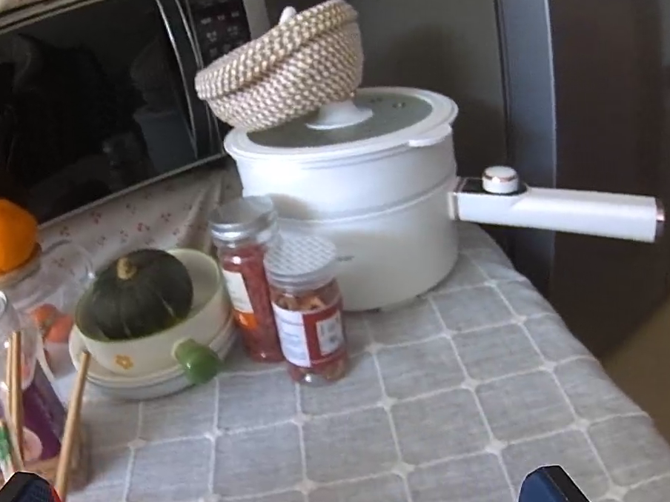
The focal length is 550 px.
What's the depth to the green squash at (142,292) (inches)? about 19.0in
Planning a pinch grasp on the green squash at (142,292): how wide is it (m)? about 0.105m
